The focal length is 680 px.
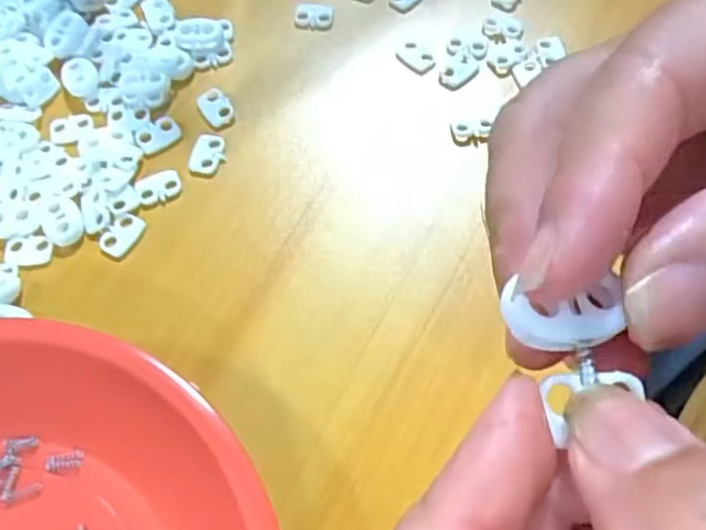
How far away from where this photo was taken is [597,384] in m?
0.11

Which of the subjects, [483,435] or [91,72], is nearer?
[483,435]

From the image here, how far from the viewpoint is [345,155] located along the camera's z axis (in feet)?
0.94

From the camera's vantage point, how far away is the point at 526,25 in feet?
1.02

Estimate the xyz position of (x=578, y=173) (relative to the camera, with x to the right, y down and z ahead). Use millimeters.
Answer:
(36, -15, 108)

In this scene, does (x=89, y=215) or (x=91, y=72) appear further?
(x=91, y=72)

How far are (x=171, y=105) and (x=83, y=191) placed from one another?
5.5cm

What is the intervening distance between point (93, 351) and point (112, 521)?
5.6 cm

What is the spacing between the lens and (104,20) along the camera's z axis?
0.32 metres

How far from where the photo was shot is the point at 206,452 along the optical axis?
0.697ft

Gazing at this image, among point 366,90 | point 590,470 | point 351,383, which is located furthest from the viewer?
point 366,90

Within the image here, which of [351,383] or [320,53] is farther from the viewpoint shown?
[320,53]

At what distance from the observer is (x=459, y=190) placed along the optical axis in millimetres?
277

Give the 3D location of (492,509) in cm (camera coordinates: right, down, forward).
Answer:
(2.0, 3.5, 9.7)

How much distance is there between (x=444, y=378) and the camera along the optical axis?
245 mm

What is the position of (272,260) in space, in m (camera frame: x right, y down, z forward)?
(-0.032, -0.002, 0.268)

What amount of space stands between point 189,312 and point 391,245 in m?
0.08

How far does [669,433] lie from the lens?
0.10 metres

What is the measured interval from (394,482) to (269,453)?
44 mm

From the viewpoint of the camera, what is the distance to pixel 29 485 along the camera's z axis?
0.23 m

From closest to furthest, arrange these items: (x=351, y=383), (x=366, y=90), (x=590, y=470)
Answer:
(x=590, y=470)
(x=351, y=383)
(x=366, y=90)

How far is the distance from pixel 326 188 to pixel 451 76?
78 mm

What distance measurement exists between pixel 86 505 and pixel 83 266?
0.09 meters
